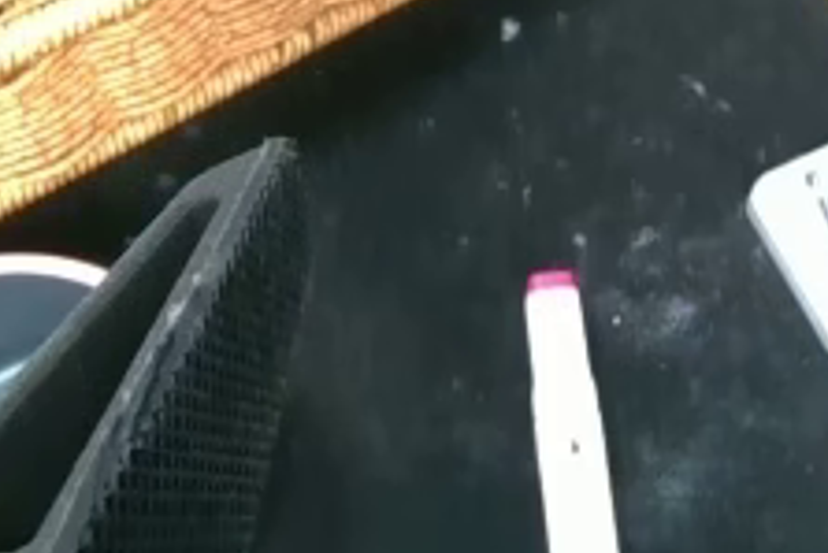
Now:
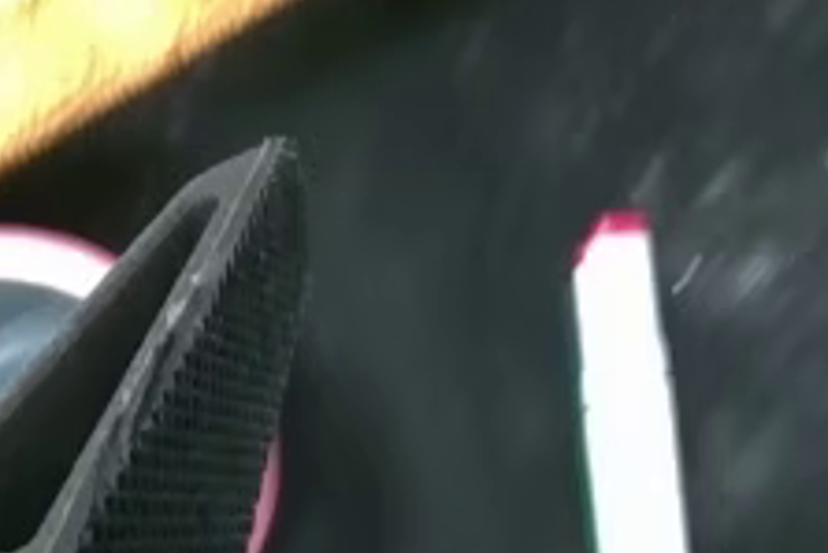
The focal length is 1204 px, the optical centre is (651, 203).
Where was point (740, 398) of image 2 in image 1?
[667, 424]
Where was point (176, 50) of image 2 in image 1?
[172, 108]
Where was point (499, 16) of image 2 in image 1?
[452, 99]
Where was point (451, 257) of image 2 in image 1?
[409, 302]
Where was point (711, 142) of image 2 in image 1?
[636, 206]
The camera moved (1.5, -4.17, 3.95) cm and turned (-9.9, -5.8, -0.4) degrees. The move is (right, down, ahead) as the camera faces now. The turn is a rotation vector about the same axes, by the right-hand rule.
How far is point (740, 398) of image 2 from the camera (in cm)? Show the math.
Same point in image 1: (667, 424)
Lens distortion: small
Corrected for the turn = (667, 424) rotated by (9.9, 5.8, 0.4) degrees = (788, 215)
Parallax in y = 215 - 398 = -183 px
Pixels from centre = 215 - 203 = 12 px
Depth = (focal length * move down - pixels from centre * move ahead) / parallax = (1204 * (-4.17) - 12 * 3.95) / (-183) = (-5020.68 - 47.4) / (-183) = -5068.08 / (-183) = 27.7 cm
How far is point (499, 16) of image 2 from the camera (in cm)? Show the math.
Same point in image 1: (452, 99)
Lens distortion: small
Corrected for the turn = (452, 99) rotated by (9.9, 5.8, 0.4) degrees = (573, -115)
Parallax in y = -115 - 16 = -131 px
Pixels from centre = -115 - 203 = -318 px
Depth = (focal length * move down - pixels from centre * move ahead) / parallax = (1204 * (-4.17) - (-318) * 3.95) / (-131) = (-5020.68 - (-1256.1)) / (-131) = -3764.58 / (-131) = 28.7 cm
